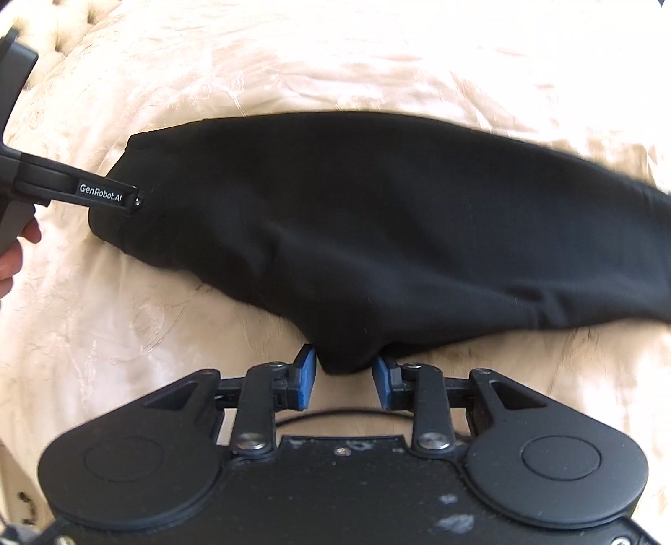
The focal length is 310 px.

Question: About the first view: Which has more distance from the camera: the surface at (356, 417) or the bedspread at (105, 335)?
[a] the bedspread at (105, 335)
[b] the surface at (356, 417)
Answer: [a]

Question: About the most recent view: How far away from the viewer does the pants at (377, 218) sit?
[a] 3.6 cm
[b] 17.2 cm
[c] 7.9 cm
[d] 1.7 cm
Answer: [b]

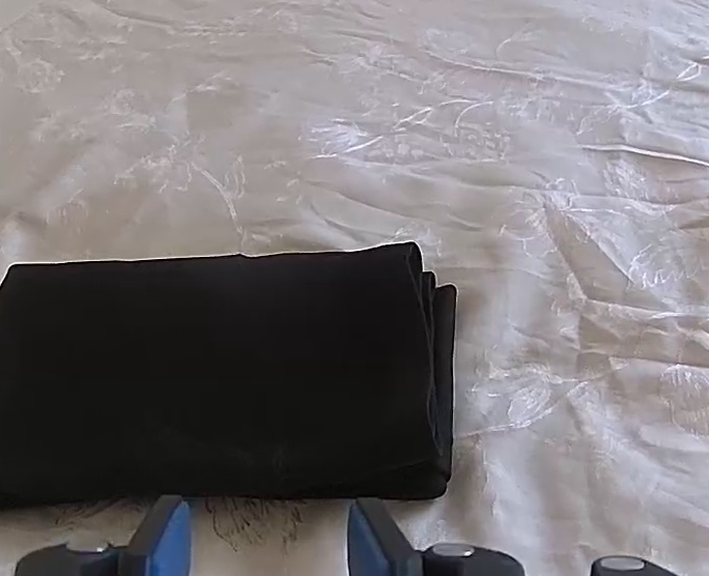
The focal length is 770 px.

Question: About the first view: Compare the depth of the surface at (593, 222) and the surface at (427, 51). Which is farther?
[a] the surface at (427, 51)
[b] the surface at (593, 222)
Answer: [a]

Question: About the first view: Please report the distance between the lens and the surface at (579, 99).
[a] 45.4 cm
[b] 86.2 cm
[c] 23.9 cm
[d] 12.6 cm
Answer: [c]

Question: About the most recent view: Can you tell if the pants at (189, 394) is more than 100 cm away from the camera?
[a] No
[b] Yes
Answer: [a]

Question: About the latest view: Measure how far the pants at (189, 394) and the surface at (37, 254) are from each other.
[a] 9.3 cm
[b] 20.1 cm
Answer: [b]

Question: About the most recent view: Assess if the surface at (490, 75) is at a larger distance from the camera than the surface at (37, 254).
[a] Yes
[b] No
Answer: [a]

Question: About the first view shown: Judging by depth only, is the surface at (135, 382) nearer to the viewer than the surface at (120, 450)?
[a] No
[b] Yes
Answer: [a]

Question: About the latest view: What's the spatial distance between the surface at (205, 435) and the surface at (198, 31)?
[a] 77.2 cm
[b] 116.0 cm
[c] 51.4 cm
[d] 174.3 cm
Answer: [c]

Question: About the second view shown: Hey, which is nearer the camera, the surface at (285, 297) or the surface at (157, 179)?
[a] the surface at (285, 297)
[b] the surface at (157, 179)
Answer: [a]

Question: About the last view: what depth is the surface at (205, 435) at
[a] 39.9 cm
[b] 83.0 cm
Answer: [a]

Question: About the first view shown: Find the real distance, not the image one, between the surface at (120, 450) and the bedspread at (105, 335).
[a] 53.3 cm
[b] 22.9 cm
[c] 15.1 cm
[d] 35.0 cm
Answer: [b]

